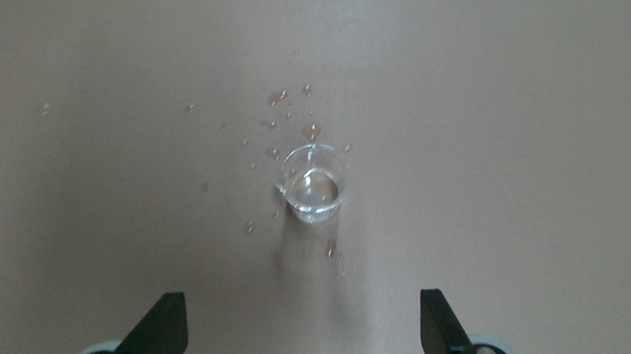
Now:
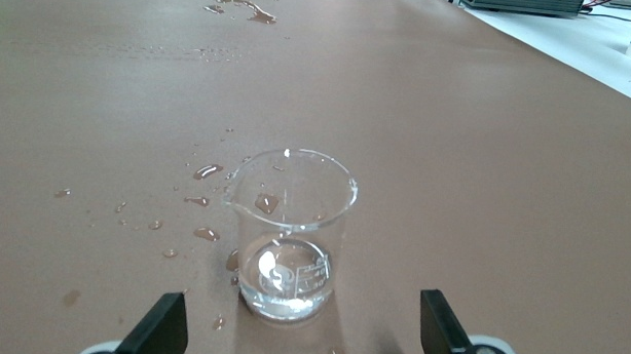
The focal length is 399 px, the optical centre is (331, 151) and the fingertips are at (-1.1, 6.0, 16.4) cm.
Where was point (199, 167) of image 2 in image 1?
[272, 93]
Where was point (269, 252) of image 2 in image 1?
[307, 177]
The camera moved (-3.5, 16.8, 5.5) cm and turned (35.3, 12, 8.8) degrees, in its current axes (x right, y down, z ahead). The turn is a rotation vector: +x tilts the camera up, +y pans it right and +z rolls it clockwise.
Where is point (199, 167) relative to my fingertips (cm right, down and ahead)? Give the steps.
Match in image 1: (272, 93)
Lens distortion: small
With the camera's turn undone = (272, 93) rotated by (-35.3, -12, -8.8) degrees = (179, 379)
Disparity in y = 379 - 167 = 212 px
Pixels from centre = 379 - 151 = 228 px
Depth = (focal length * move down - pixels from centre * move ahead) / disparity = (399 * 16.8 - 228 * 5.5) / 212 = (6703.2 - 1254) / 212 = 5449.2 / 212 = 25.7 cm
Right of the camera = (x - centre x) * depth / focal length = (199 - 331) * 25.7 / 399 = -8.5 cm
Down from the camera = (y - centre y) * depth / focal length = (167 - 151) * 25.7 / 399 = 1.0 cm
Offset = (right, down, depth) - fingertips = (-8.5, 1.0, 25.7) - (-1.1, 6.0, 16.4) = (-7.4, -5.0, 9.3) cm
Would the fingertips close on that exact spot? no
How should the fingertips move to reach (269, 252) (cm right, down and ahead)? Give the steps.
Match in image 1: (307, 177)
Lens distortion: small
With the camera's turn undone = (307, 177) rotated by (-35.3, -12, -8.8) degrees = (227, 496)
Disparity in y = 496 - 252 = 244 px
Pixels from centre = 496 - 151 = 345 px
Depth = (focal length * move down - pixels from centre * move ahead) / disparity = (399 * 16.8 - 345 * 5.5) / 244 = (6703.2 - 1897.5) / 244 = 4805.7 / 244 = 19.7 cm
Right of the camera = (x - centre x) * depth / focal length = (269 - 331) * 19.7 / 399 = -3.1 cm
Down from the camera = (y - centre y) * depth / focal length = (252 - 151) * 19.7 / 399 = 5.0 cm
Offset = (right, down, depth) - fingertips = (-3.1, 5.0, 19.7) - (-1.1, 6.0, 16.4) = (-2.0, -1.0, 3.3) cm
Would the fingertips close on that exact spot? no
